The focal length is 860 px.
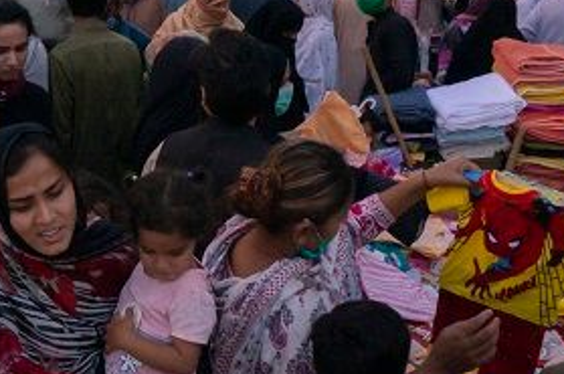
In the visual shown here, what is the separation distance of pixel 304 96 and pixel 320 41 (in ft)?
1.62

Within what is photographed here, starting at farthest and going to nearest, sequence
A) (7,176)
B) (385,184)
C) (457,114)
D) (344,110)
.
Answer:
(457,114) > (344,110) > (385,184) > (7,176)

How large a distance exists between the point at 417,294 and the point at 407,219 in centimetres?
30

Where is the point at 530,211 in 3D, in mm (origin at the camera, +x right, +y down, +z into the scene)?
(709, 67, 2556)

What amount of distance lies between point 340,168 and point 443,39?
5657 millimetres

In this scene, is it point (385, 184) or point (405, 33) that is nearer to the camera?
point (385, 184)

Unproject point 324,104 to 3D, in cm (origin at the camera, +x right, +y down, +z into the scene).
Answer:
(18, -35, 366)

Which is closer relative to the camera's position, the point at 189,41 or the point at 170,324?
the point at 170,324

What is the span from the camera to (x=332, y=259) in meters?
2.18

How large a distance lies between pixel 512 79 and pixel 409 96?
0.57m

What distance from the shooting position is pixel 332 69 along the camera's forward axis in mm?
5308

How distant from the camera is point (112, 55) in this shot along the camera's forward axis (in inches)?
149

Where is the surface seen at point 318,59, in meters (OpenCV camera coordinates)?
(0.21, -0.76, 5.14)

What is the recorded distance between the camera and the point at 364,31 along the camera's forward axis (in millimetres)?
5780

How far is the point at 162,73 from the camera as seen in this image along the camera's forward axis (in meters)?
3.58

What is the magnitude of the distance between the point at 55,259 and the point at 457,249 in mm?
1277

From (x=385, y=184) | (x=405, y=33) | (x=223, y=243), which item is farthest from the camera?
(x=405, y=33)

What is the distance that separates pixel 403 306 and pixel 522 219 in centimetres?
100

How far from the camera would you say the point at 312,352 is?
2.00 metres

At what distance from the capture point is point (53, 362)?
6.34ft

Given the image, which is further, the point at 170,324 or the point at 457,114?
the point at 457,114

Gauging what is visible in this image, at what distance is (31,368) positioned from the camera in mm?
1905

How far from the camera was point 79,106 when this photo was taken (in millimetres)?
3749
